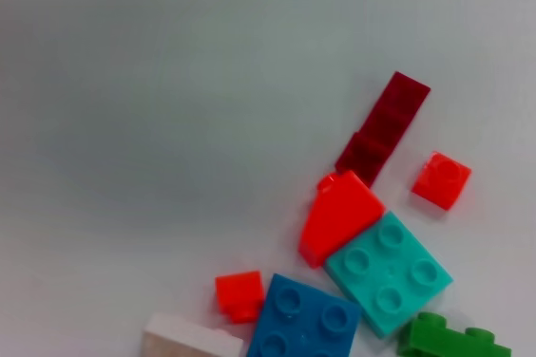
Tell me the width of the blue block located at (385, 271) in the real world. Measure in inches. 1.2 in
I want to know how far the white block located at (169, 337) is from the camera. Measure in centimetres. 18.4 cm
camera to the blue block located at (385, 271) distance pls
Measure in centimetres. 19.9 cm
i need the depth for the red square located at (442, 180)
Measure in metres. 0.215 m
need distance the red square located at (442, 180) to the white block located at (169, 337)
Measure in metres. 0.113 m
